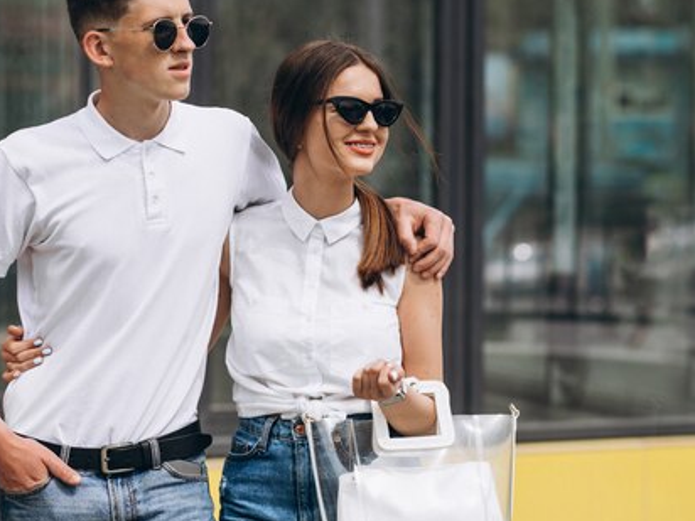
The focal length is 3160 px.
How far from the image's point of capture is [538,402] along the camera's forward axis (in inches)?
510

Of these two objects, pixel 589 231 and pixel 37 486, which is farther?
pixel 589 231

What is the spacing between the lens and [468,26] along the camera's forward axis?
12.3 m

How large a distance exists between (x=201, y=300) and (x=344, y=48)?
50cm

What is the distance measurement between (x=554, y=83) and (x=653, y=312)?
1.08 metres

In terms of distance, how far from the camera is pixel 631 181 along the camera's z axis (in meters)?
13.5

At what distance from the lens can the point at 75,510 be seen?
17.1 ft

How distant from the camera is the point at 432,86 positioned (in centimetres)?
1239

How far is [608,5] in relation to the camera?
1322cm

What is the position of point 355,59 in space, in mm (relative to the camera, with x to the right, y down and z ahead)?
(13, -343, 5399)

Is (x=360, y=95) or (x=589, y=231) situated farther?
(x=589, y=231)

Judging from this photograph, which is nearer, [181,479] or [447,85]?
[181,479]

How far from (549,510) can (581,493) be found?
19 cm

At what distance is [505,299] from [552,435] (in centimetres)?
89

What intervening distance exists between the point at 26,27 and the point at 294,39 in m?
2.72

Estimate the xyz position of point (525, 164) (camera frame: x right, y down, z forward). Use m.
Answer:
(0.74, -0.40, 13.22)

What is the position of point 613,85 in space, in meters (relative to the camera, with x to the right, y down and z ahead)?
(1.12, -0.74, 13.39)

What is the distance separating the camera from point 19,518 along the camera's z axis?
5281 millimetres

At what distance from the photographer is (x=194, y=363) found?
535 centimetres

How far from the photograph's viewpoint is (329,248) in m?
5.45

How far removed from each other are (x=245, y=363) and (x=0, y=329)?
451 cm
